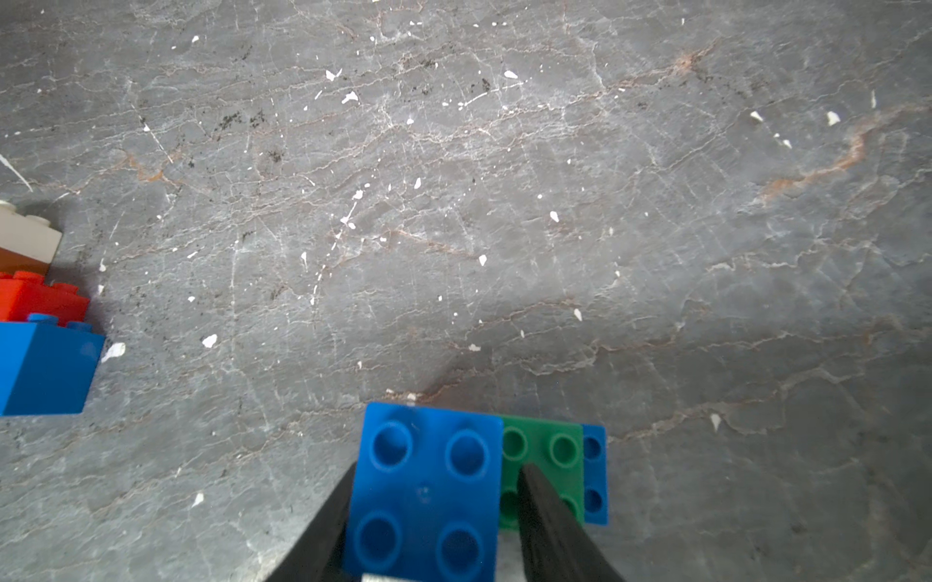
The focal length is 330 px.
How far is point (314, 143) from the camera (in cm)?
21.3
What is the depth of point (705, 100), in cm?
21.6
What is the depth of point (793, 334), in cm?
17.2
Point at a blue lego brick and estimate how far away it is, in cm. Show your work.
Location: (422, 530)
Edges: (353, 488), (498, 501)
Size in the image = √((498 − 353)² + (501 − 488)²) = 146 px
Physical size ≈ 3.1 cm
Depth = focal length × physical size ÷ size in the image = 330 × 3.1 ÷ 146 = 7.0 cm
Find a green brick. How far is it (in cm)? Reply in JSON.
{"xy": [555, 437], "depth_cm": 10.3}
